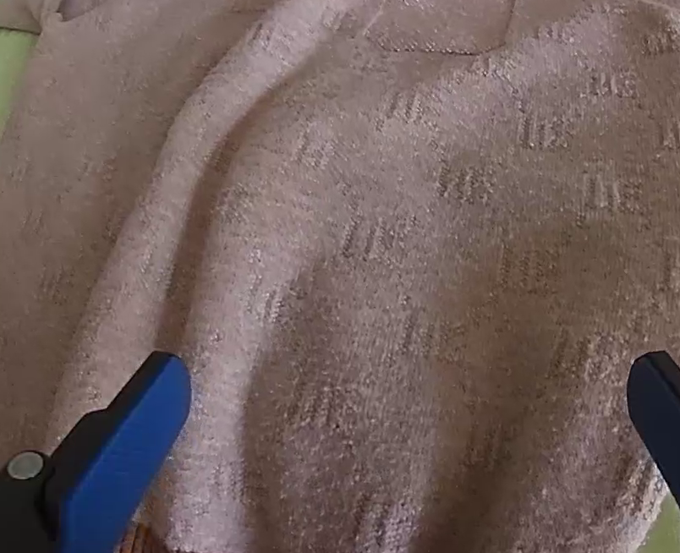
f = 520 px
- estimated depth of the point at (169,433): 105mm.
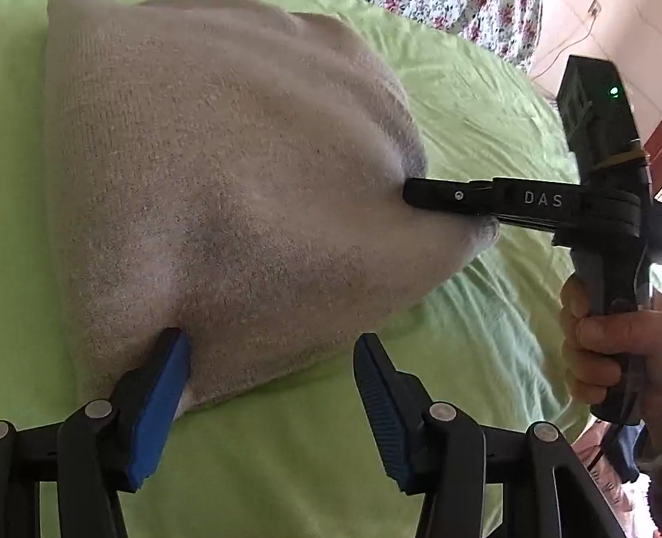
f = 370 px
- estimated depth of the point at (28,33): 170mm.
